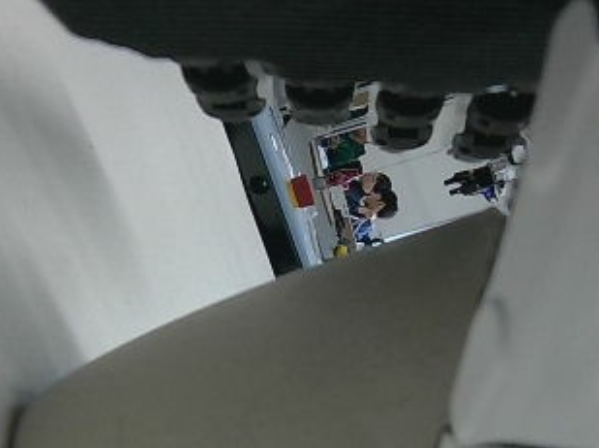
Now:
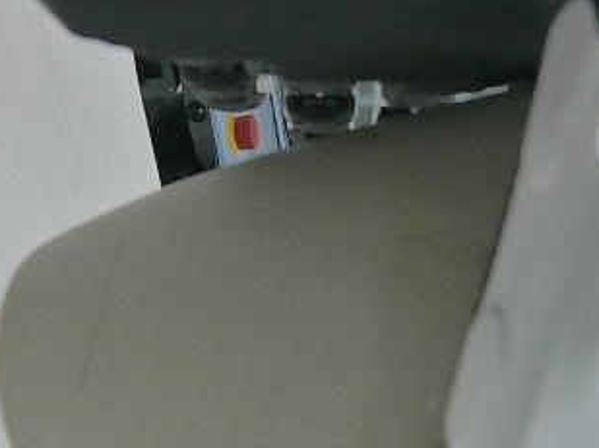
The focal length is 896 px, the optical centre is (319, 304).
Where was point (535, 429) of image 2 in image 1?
moved
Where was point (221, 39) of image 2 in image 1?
on the gripper
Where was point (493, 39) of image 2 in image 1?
on the gripper
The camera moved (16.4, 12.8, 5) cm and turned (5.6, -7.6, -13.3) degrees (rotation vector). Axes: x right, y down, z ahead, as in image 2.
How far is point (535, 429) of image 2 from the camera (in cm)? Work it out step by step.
Same point in image 1: it moved, so can't triangulate
Depth ~ 8.6 cm
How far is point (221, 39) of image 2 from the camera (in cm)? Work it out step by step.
Same point in image 1: it moves with the camera, so can't triangulate
Depth ~ 9.1 cm
